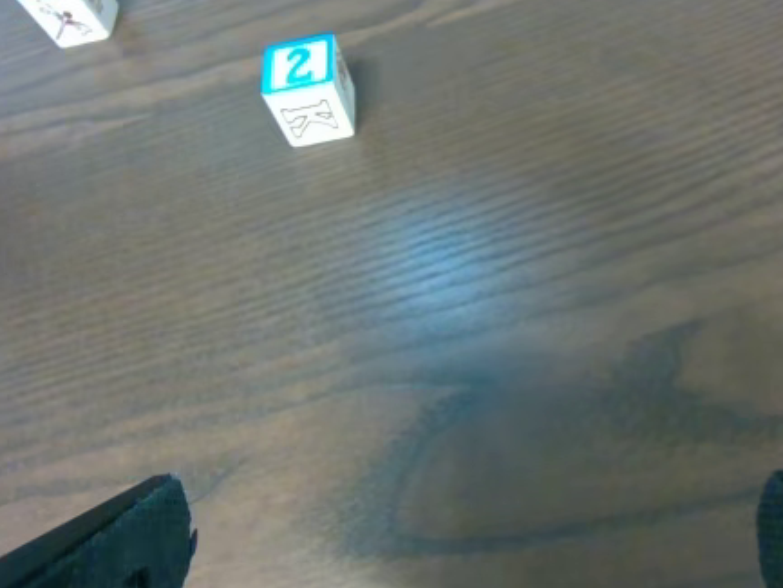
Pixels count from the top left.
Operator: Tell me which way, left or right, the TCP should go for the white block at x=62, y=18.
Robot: Left.
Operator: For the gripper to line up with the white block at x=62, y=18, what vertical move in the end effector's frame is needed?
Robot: Up 8.2cm.
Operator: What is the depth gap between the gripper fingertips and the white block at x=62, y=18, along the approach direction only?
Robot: 25.8cm.
